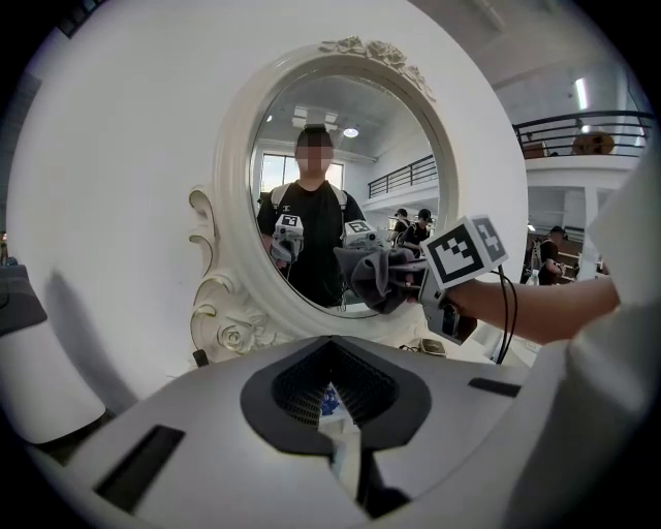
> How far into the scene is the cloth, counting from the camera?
10.5 inches or so.
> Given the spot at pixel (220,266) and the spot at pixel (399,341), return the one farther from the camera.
The spot at pixel (399,341), it's more distant.
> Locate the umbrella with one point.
I don't see any umbrella in this image.
